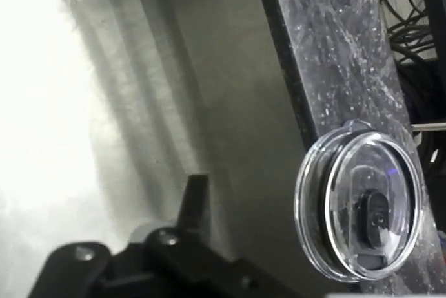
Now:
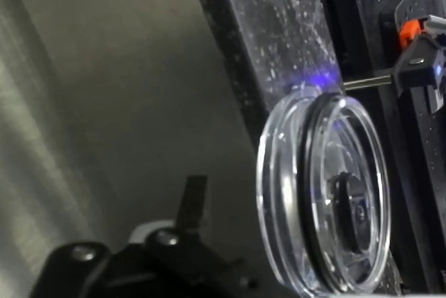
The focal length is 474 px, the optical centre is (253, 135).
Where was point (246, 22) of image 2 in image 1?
[308, 76]
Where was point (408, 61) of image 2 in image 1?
out of view
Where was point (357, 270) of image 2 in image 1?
[373, 261]
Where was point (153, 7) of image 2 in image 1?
[254, 62]
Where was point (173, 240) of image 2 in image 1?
on the gripper
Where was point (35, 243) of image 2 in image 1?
[175, 206]
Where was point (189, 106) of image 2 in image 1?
[272, 128]
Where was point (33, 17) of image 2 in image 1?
[192, 59]
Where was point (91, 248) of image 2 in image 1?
on the gripper
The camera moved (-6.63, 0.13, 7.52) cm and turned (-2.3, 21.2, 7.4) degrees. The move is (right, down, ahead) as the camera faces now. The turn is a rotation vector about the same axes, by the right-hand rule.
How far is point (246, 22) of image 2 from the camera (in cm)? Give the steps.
Same point in image 1: (308, 76)
Lens distortion: small
Corrected for the turn = (308, 76) rotated by (2.3, -21.2, -7.4) degrees = (120, 59)
Parallax in x = 120 - 246 = -126 px
Pixels from centre = 120 - 253 = -133 px
Depth = (focal length * move right - pixels from centre * move ahead) / parallax = (474 * (-6.63) - (-133) * 7.52) / (-126) = (-3142.62 - (-1000.16)) / (-126) = -2142.46 / (-126) = 17.0 cm
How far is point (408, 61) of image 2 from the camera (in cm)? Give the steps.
Same point in image 1: out of view, so can't triangulate
Estimated depth: about 32.0 cm
